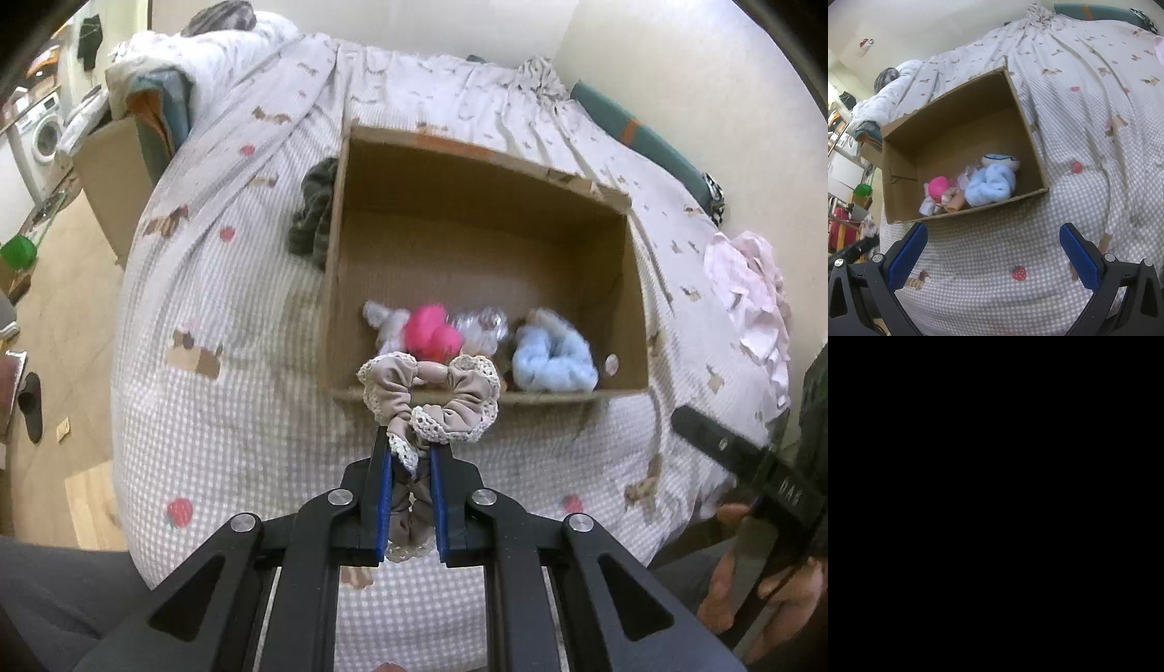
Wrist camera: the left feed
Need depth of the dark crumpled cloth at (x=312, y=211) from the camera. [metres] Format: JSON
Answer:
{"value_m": 0.297}
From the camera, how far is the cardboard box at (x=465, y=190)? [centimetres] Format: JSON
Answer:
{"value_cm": 25.7}
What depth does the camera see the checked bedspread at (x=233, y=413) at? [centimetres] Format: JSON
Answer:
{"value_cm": 22.2}
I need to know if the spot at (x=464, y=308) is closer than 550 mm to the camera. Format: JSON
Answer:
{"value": true}
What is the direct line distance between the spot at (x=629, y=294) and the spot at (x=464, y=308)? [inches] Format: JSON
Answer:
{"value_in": 6.8}
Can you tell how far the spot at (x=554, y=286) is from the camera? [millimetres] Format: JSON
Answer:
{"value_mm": 335}
